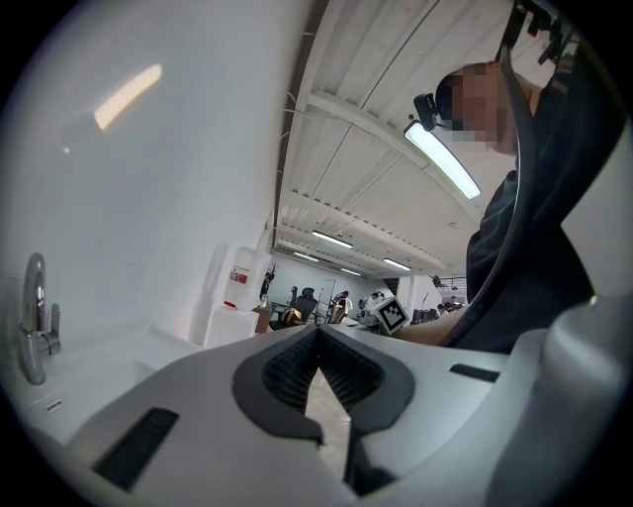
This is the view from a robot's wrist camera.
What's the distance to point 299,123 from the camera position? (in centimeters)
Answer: about 131.6 centimeters
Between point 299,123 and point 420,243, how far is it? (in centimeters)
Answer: about 396.0 centimeters
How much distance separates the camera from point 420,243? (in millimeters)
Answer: about 3583 millimeters
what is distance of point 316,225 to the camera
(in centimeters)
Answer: about 425.2 centimeters
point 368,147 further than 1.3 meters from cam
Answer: yes
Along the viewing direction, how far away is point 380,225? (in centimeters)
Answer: about 337.7 centimeters
